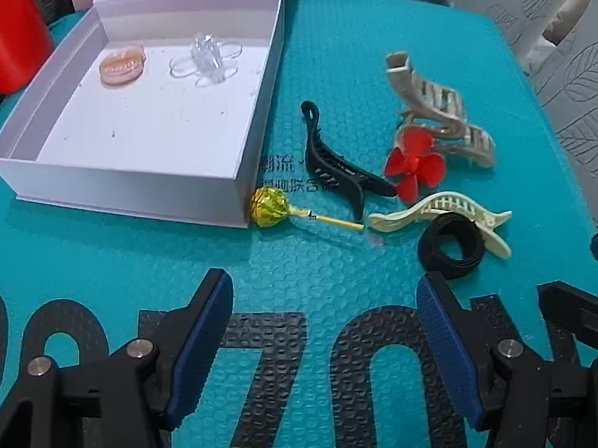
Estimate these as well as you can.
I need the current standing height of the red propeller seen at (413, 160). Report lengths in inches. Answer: 1.3 inches.
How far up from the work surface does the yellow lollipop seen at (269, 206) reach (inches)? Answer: 0.9 inches.
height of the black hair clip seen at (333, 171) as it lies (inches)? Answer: 0.8 inches.
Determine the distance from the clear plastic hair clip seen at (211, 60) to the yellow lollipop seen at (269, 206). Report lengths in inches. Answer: 6.8 inches.
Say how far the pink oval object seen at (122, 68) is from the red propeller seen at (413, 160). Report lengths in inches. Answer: 11.4 inches.
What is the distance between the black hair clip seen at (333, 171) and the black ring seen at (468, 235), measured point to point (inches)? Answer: 4.2 inches.
